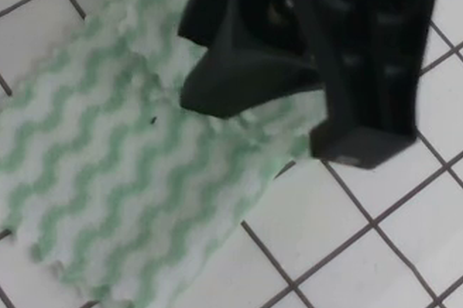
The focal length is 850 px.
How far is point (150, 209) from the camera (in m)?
0.328
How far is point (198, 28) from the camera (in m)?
0.269
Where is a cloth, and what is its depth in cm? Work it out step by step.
Location: (122, 187)
Edge pixels: (49, 59), (230, 231)
Size in the image = √((230 - 49)² + (231 - 59)²) = 250 px
True size ≈ 10.1 cm
Distance from the camera = focal length × true size / size in the image = 850 × 10.1 / 250 = 34.3 cm
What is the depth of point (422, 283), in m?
0.343
